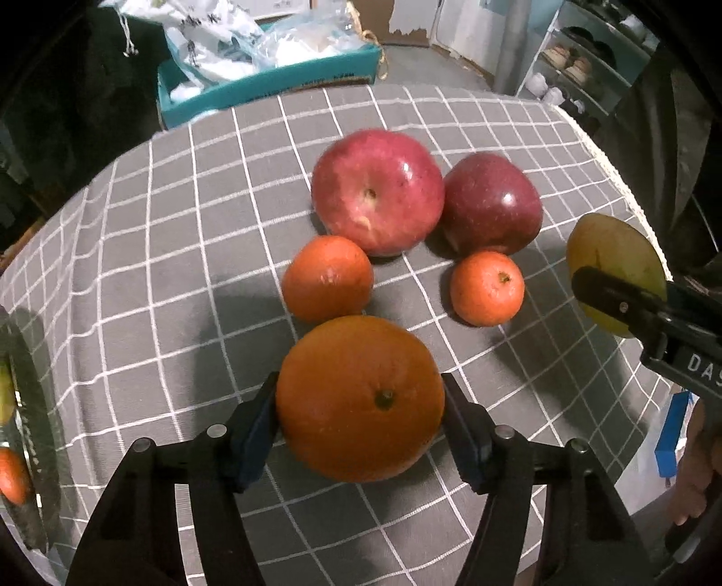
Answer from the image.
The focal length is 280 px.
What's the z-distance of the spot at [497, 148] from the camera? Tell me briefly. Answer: From the viewpoint of this photo, the spot at [497, 148] is 0.223 m away.
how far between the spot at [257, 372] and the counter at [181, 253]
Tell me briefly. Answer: Going straight from the spot at [257, 372] to the counter at [181, 253] covers 0.093 m.
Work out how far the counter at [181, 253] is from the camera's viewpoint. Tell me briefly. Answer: The counter at [181, 253] sits 0.149 m from the camera.
